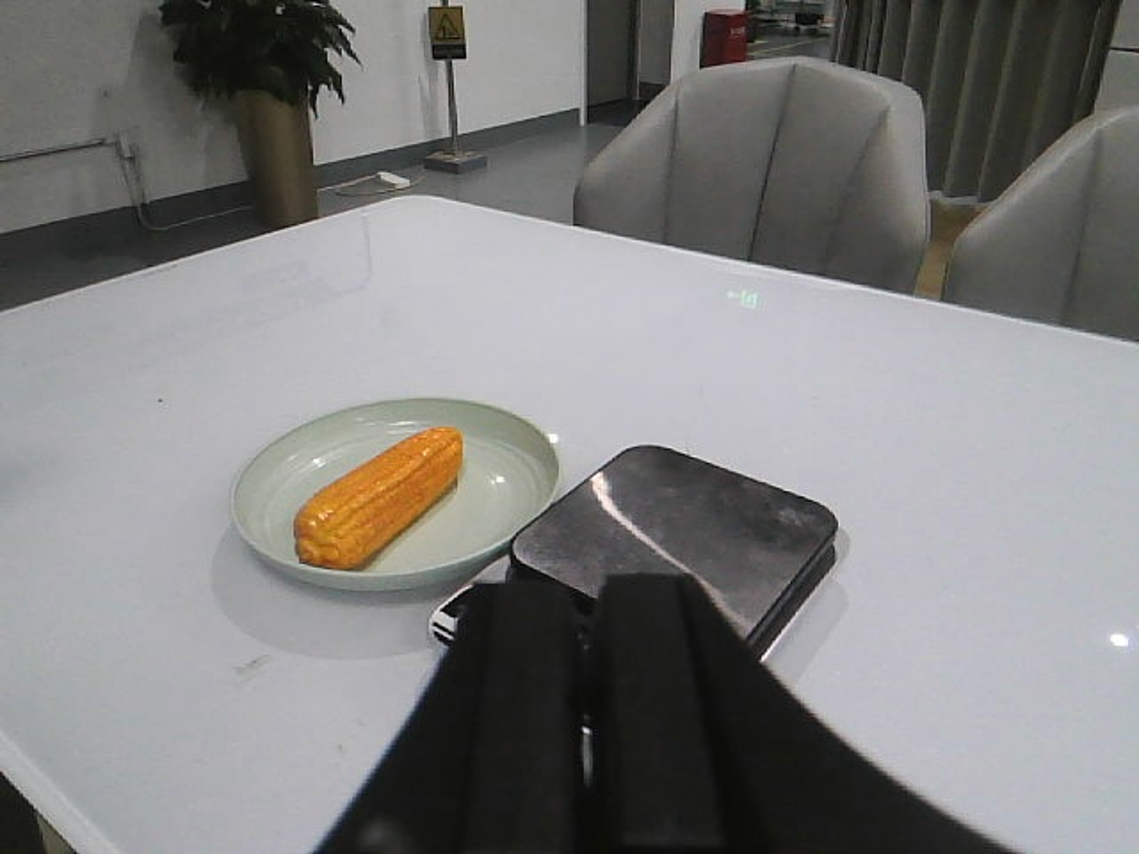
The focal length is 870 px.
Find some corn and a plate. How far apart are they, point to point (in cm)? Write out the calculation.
Corn: at (362, 511), depth ≈ 48.1 cm
Plate: at (508, 475), depth ≈ 56.9 cm
Gap across the image ≈ 7.5 cm
Depth gap = 56.9 - 48.1 = 8.8 cm
Total distance = √(gap across the image² + depth gap²) = √(7.5² + 8.8²) = 11.6 cm
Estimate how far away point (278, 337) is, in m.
0.789
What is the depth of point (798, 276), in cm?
91.6
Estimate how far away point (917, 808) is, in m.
0.076
